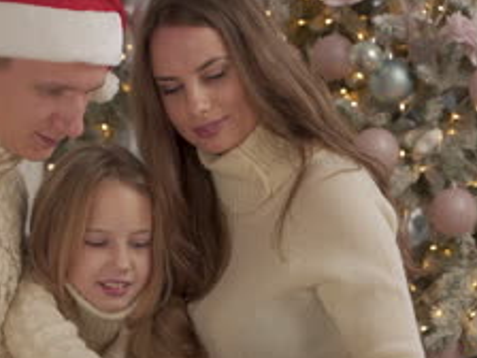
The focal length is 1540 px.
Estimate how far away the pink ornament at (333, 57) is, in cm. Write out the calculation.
Edges: (333, 32), (333, 82)
True size: about 11.3 cm
Size in pixels = 82 - 32 = 50 px
Distance from the camera = focal length * true size / size in pixels = 1540 * 11.3 / 50 = 348.0 cm
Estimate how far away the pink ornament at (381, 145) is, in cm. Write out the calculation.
Edges: (359, 132), (399, 160)
True size: about 10.5 cm
Size in pixels = sqrt((399 - 359)^2 + (160 - 132)^2) = 49 px
Distance from the camera = focal length * true size / size in pixels = 1540 * 10.5 / 49 = 330.0 cm
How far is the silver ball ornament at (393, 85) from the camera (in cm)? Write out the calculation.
Edges: (367, 82), (414, 82)
True size: about 10.1 cm
Size in pixels = 414 - 367 = 47 px
Distance from the camera = focal length * true size / size in pixels = 1540 * 10.1 / 47 = 330.9 cm
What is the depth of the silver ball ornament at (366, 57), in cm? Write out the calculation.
Edges: (355, 44), (379, 66)
True size: about 7.3 cm
Size in pixels = sqrt((379 - 355)^2 + (66 - 44)^2) = 33 px
Distance from the camera = focal length * true size / size in pixels = 1540 * 7.3 / 33 = 340.7 cm
